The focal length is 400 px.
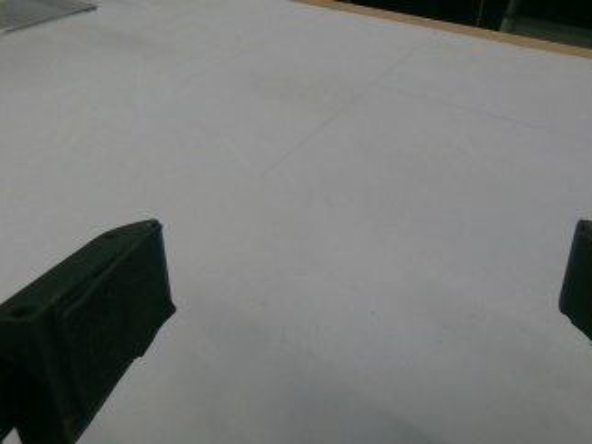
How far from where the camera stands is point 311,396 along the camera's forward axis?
0.128m

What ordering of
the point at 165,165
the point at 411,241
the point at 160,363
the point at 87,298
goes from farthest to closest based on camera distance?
1. the point at 165,165
2. the point at 411,241
3. the point at 160,363
4. the point at 87,298

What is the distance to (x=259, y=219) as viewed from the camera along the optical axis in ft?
0.621

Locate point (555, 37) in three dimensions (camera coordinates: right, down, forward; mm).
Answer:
(875, -621, 1274)

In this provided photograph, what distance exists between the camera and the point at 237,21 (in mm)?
403

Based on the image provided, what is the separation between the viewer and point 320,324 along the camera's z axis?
0.482ft

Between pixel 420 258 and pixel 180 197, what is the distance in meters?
0.118

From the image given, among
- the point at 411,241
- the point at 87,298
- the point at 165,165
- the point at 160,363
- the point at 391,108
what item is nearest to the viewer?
the point at 87,298

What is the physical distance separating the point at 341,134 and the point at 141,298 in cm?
18.5

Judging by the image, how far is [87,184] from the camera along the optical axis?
213 millimetres

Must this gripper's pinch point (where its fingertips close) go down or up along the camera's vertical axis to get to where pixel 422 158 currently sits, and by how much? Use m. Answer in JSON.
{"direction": "up", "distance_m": 0.043}

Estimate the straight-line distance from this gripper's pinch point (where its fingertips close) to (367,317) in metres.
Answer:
0.048

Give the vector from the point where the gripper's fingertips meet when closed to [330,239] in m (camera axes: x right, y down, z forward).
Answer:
(-0.003, 0.001, 0.067)

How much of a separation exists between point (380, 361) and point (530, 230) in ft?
0.329

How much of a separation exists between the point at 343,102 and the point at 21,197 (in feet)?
0.625

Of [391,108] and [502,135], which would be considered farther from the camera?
[391,108]

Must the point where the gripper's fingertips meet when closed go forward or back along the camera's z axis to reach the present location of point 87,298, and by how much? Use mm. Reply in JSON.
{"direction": "back", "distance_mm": 45}

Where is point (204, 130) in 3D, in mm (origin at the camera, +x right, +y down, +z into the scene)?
(-55, -55, 248)

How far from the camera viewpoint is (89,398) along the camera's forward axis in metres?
0.067

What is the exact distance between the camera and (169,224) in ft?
0.619

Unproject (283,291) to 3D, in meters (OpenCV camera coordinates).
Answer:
(-0.004, 0.027, 0.159)

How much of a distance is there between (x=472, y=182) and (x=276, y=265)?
114mm

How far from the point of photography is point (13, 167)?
8.87 inches

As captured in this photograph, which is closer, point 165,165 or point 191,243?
point 191,243

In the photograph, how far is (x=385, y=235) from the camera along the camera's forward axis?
0.178 m

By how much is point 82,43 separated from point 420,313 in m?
0.364

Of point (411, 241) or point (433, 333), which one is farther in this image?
point (411, 241)
